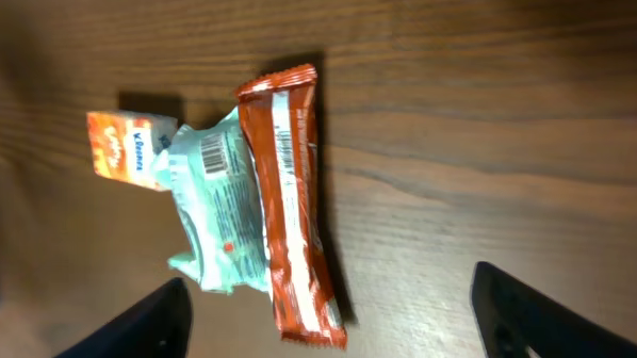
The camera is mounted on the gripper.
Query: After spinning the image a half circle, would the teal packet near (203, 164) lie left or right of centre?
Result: right
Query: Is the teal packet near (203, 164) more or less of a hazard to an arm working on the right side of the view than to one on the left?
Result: less
